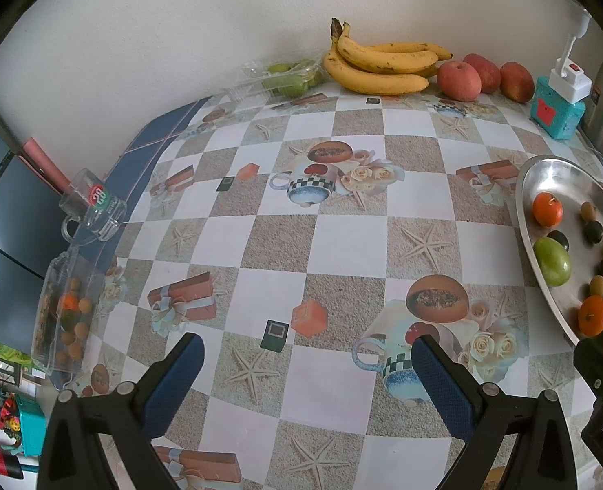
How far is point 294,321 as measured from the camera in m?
0.20

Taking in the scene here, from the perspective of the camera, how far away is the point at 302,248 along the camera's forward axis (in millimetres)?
230

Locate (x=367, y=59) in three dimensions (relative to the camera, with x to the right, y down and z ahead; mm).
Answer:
(99, -285, 297)

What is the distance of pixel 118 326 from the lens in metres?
0.25

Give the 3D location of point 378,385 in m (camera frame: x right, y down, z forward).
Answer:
(0.056, 0.101, 0.155)

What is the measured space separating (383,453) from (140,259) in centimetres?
34.8

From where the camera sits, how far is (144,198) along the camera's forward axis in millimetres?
363

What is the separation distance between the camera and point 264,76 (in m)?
0.35

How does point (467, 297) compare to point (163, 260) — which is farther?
point (163, 260)

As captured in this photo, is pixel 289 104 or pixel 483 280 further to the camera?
pixel 289 104

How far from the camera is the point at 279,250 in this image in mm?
236

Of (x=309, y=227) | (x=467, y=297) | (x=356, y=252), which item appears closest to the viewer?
(x=467, y=297)

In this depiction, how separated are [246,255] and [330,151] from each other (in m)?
0.16

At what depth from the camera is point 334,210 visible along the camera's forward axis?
243 mm

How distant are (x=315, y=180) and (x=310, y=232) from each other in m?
0.07

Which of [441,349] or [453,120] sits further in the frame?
[453,120]

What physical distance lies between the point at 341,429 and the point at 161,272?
0.828ft

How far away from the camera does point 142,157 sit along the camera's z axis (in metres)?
0.46

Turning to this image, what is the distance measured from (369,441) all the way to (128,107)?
0.92 meters

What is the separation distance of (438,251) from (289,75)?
34.4 cm

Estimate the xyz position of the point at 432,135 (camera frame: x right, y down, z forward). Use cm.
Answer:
(16.2, -14.0, 26.1)

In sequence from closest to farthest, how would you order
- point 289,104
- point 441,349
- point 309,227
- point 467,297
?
1. point 441,349
2. point 467,297
3. point 309,227
4. point 289,104

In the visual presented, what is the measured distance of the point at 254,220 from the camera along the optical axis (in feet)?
0.87
